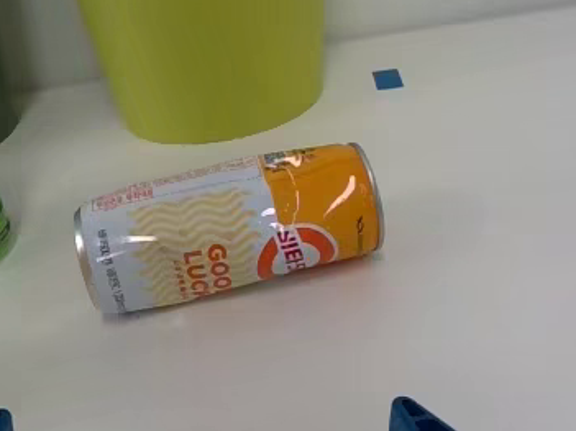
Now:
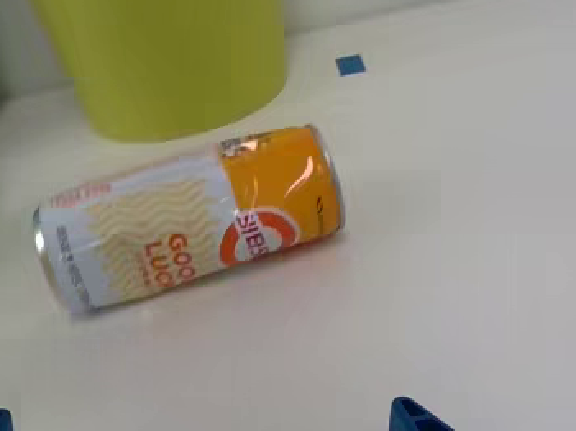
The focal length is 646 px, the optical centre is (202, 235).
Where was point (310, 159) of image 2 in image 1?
[353, 178]
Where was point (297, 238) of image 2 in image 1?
[335, 255]
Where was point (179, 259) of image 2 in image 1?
[217, 269]
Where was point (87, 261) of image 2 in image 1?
[126, 265]
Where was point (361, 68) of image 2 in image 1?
[399, 82]
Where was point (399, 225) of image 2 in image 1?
[436, 248]
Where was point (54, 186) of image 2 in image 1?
[87, 182]
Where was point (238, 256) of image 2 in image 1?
[276, 270]
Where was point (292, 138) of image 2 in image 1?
[336, 156]
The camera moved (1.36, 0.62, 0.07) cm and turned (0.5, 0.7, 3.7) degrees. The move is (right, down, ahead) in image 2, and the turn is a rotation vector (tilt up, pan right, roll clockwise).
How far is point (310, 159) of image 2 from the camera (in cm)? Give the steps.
Same point in image 1: (353, 178)
Lens distortion: small
Corrected for the turn = (353, 178) rotated by (-0.5, -0.7, -3.7) degrees = (341, 174)
Disparity in x = 341 - 310 = 31 px
Pixels from centre = 341 - 202 = 139 px
Depth = (focal length * move right - pixels from centre * move ahead) / disparity = (646 * 1.36 - 139 * 0.07) / 31 = (878.56 - 9.73) / 31 = 868.83 / 31 = 28.0 cm
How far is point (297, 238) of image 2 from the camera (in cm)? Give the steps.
Same point in image 1: (335, 255)
Lens distortion: small
Corrected for the turn = (335, 255) rotated by (-0.5, -0.7, -3.7) degrees = (328, 252)
Disparity in x = 328 - 297 = 31 px
Pixels from centre = 328 - 202 = 126 px
Depth = (focal length * move right - pixels from centre * move ahead) / disparity = (646 * 1.36 - 126 * 0.07) / 31 = (878.56 - 8.82) / 31 = 869.74 / 31 = 28.1 cm
